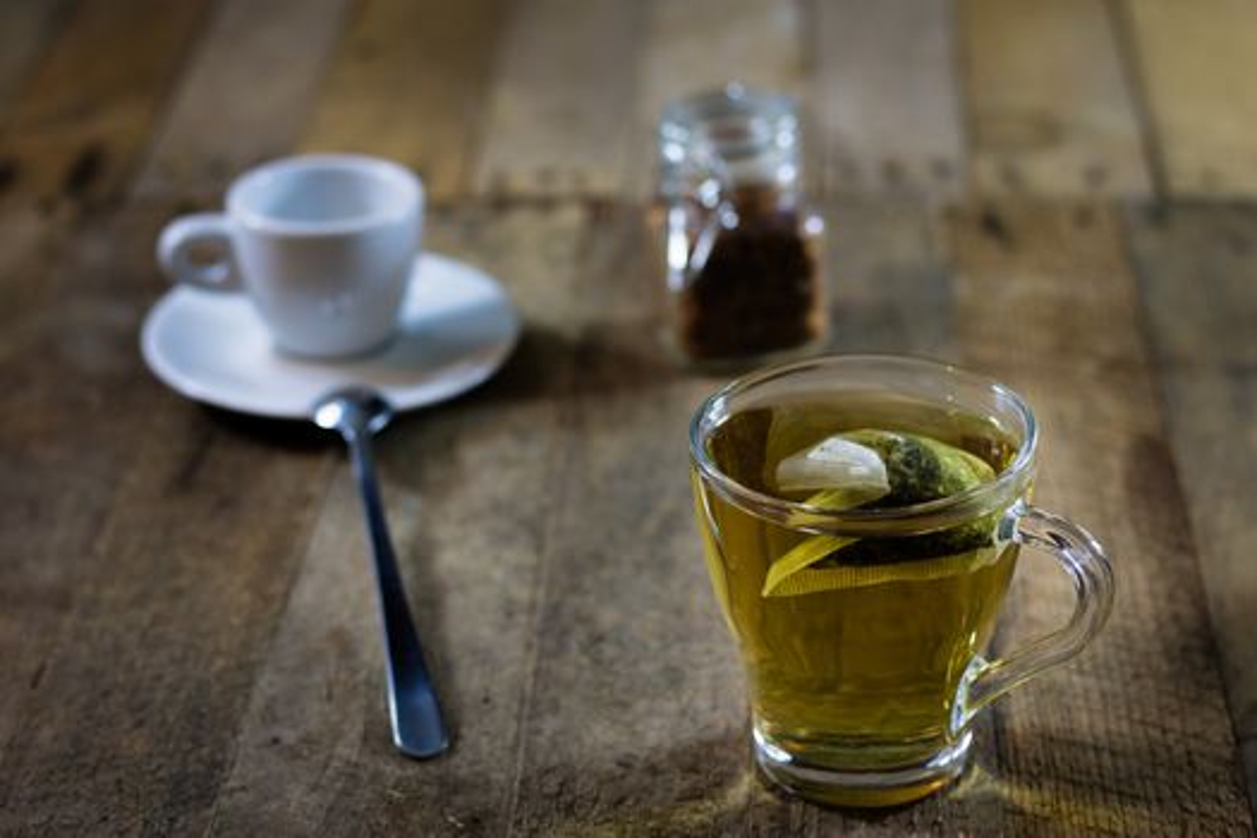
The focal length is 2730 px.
The real-world width of the glass jar is close to 5.2 centimeters.
The clear glass mug is approximately 9.3 centimeters in width.
The white espresso cup at x=310, y=250 measures 6.3 centimeters across.
From where the picture was taken, the white espresso cup at x=310, y=250 is about 85.2 centimeters away.
Measured along its longest side, the white saucer is about 11.9 centimeters.
Comparing the metal spoon with the tea bag, the object at greater depth is the metal spoon.
At full length, the glass jar measures close to 8.8 centimeters.
The white saucer has a depth from the camera of 86.2 centimeters.
